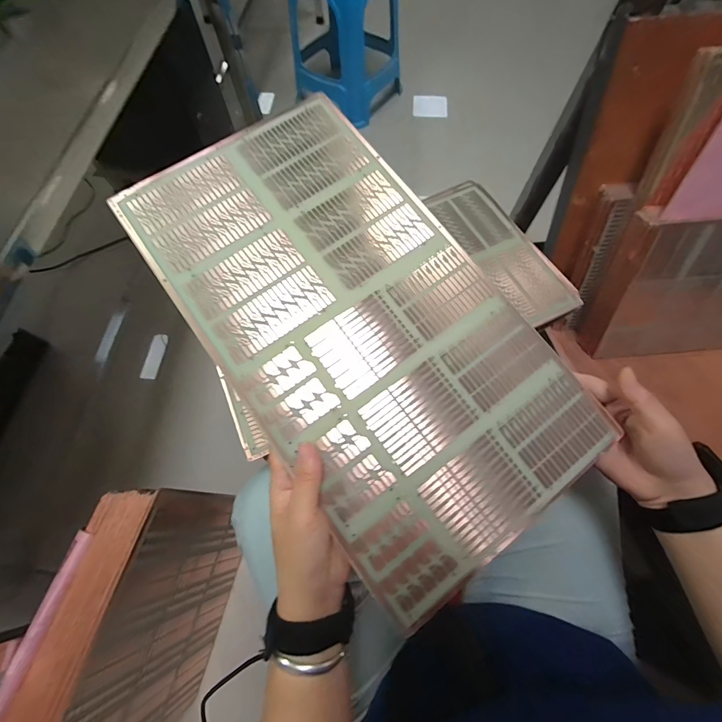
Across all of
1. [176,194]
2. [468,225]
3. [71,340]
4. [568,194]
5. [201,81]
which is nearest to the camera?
[176,194]

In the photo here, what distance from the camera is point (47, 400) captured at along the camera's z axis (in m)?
1.044

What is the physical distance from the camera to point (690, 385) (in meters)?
0.610

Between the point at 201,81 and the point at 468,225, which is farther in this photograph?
the point at 201,81

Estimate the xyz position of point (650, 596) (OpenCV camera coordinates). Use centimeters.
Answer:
(43.8, 35.5, 51.8)

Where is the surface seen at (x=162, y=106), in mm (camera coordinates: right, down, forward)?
(-495, -636, 858)

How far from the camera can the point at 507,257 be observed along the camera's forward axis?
0.474m

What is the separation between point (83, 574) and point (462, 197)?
0.728 meters

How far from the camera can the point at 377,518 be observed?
27.4 centimetres

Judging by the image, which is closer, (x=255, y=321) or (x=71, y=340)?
(x=255, y=321)

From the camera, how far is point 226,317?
0.307m

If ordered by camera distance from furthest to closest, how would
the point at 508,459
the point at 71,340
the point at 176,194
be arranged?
the point at 71,340 → the point at 176,194 → the point at 508,459

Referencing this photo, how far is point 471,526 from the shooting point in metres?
0.272

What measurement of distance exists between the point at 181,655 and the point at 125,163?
122.0 centimetres

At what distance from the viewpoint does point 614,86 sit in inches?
18.54

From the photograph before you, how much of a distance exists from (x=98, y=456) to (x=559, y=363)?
1025 mm

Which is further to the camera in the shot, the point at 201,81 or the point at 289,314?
the point at 201,81

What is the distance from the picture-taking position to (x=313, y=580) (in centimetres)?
25.5

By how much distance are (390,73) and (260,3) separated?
74.8 centimetres

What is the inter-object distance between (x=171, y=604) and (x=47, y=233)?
1159 millimetres

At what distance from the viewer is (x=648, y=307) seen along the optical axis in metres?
0.577

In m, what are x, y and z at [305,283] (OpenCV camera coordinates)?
(-0.051, -0.072, 0.318)

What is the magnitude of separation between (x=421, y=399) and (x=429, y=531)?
104 millimetres
